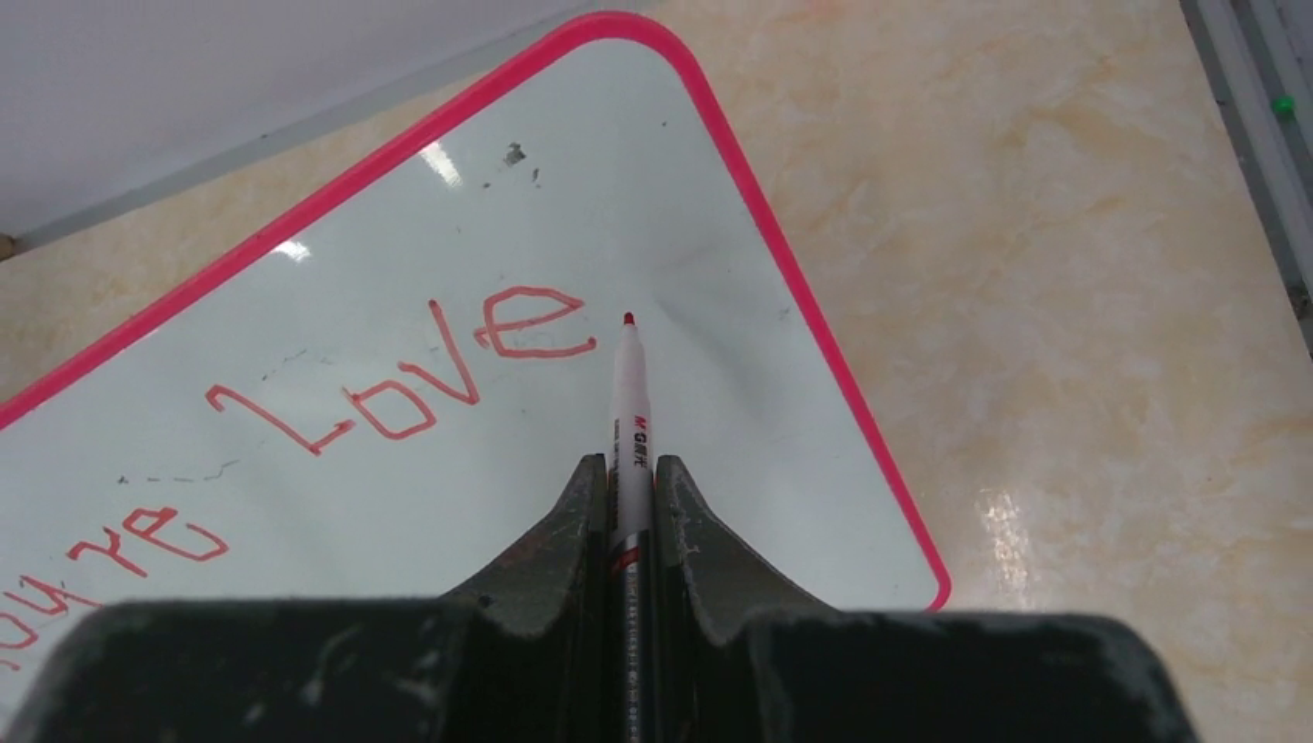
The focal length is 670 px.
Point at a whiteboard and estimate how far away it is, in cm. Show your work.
Position in the image: (316, 434)
Edges: (14, 397), (817, 305)
Apparent span = √((817 − 14)² + (397 − 305)²) = 808 px
Physical span ≈ 25.6 cm
Distance = focal length × physical span ÷ apparent span = 670 × 25.6 ÷ 808 = 21.2 cm
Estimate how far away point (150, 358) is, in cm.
20.4
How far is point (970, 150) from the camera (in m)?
0.362
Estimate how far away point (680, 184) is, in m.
0.184
